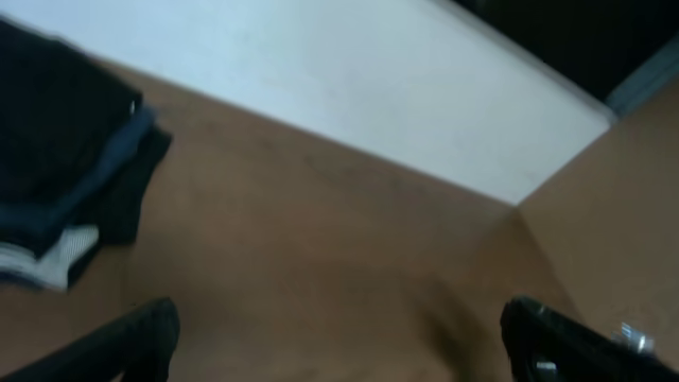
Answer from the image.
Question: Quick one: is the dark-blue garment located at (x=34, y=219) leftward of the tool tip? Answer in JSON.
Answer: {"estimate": true}

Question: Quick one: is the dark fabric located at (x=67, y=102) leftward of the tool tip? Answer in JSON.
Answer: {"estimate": true}

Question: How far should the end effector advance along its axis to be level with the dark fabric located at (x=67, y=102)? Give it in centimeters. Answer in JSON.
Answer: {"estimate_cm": 30.7}

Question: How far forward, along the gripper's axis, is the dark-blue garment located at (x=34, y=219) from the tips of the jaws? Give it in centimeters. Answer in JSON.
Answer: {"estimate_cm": 21.4}

